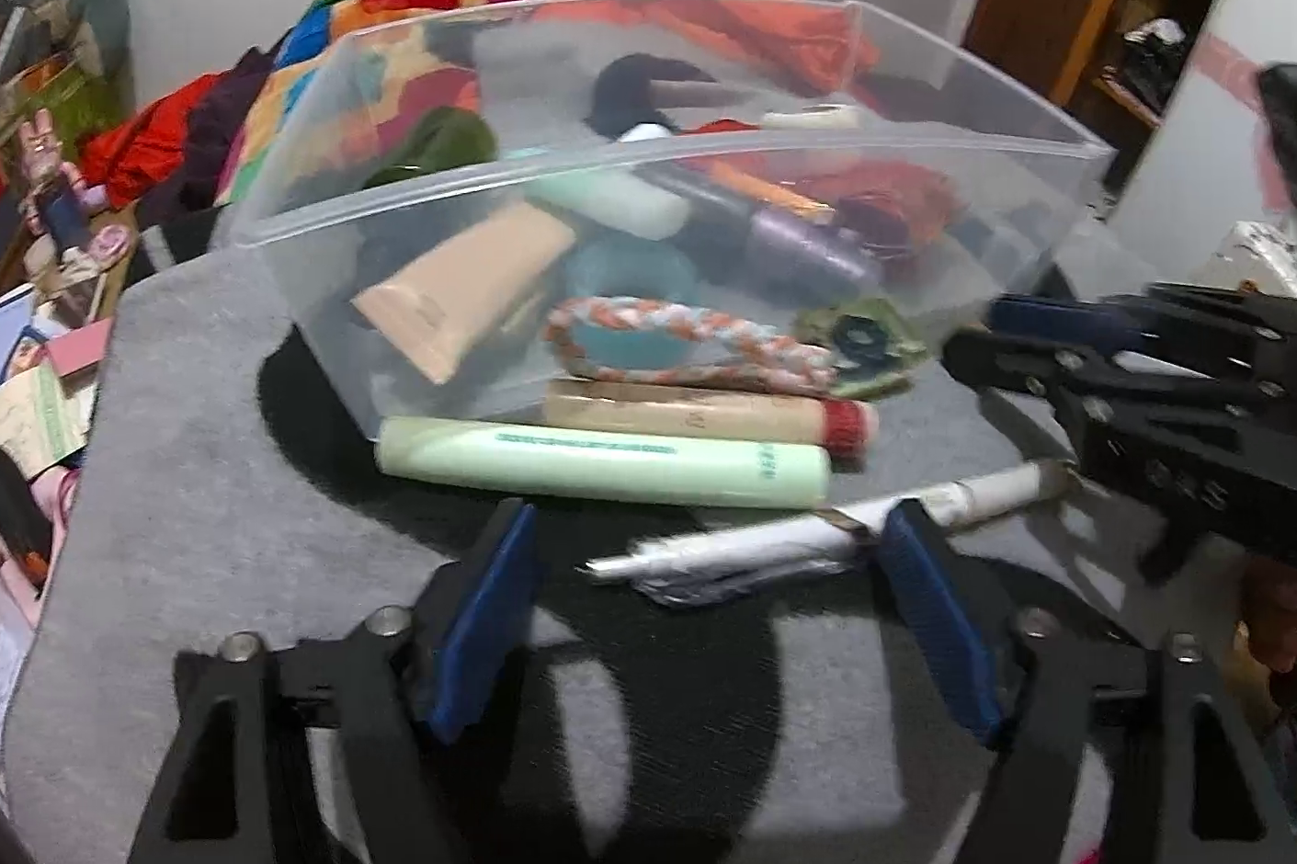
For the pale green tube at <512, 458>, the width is 14 millimetres.
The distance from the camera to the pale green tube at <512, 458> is 119 millimetres.
